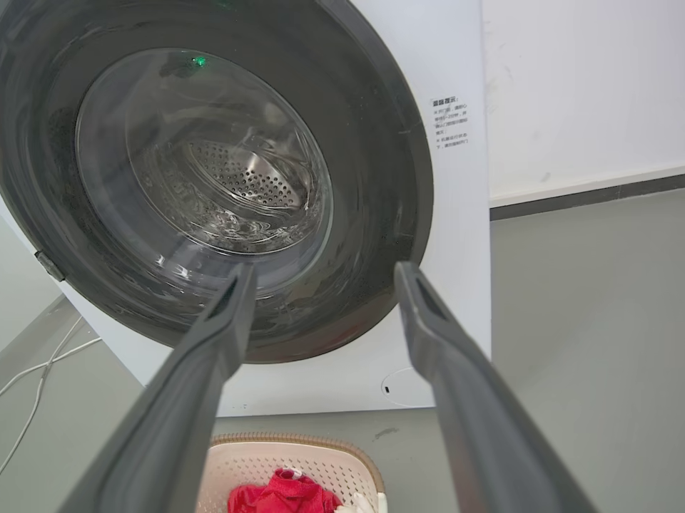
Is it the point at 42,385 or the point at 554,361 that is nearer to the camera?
the point at 554,361

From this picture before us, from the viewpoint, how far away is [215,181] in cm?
44.4

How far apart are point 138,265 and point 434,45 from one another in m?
0.436

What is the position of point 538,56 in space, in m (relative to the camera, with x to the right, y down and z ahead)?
(0.446, -0.457, 0.816)

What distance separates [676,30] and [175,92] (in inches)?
40.70

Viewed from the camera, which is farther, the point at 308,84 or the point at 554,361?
the point at 554,361

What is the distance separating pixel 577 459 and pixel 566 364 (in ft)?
0.557

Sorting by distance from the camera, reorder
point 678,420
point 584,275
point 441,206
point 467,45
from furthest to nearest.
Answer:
1. point 584,275
2. point 678,420
3. point 441,206
4. point 467,45

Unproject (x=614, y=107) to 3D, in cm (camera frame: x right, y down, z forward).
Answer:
(65.3, -36.0, 86.5)

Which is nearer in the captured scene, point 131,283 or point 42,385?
point 131,283

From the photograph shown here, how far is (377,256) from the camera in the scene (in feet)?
1.278

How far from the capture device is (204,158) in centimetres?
42.5

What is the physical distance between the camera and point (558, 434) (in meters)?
0.554

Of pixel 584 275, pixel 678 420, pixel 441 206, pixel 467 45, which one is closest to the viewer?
pixel 467 45

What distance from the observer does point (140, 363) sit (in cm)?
60.7

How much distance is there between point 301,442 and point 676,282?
78.6 cm

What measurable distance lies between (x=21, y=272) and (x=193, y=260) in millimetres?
1072

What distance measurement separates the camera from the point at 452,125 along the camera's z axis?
13.35 inches

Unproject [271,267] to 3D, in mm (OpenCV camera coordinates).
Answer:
(-97, 14, 478)

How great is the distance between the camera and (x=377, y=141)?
0.315m

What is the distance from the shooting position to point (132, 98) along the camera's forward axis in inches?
14.27

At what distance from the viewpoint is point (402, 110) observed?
0.289 metres

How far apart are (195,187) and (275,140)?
0.137 m
